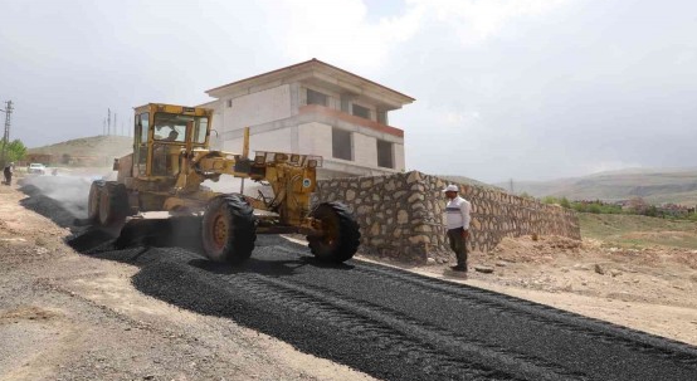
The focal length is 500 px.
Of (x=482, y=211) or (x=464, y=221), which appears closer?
(x=464, y=221)

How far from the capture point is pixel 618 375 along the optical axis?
4.10 metres

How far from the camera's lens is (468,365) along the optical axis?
13.4 ft

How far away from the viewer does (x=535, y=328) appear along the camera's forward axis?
17.1ft

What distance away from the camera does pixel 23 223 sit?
1133cm

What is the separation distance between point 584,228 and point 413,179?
68.7 feet

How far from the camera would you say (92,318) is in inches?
195

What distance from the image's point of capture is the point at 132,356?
402cm

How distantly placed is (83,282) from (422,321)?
172 inches

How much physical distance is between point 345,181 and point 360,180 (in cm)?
51

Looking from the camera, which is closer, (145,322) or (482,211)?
(145,322)

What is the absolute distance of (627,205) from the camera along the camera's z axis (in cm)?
4117

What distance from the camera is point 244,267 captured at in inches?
285

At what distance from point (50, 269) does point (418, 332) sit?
569 cm

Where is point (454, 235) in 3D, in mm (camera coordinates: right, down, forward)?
(1995, 851, 9490)

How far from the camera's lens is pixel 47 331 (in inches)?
180

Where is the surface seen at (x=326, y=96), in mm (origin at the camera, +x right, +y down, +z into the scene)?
(-1218, -5210, 27858)

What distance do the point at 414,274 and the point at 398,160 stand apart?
2381cm

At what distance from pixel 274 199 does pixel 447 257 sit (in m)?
4.19

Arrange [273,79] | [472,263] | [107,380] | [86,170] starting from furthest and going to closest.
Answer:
[86,170] > [273,79] > [472,263] > [107,380]

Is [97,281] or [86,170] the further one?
[86,170]

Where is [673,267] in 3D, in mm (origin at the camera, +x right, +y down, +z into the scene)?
(7578, 1790, 11862)

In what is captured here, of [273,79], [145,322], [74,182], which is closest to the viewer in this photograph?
[145,322]
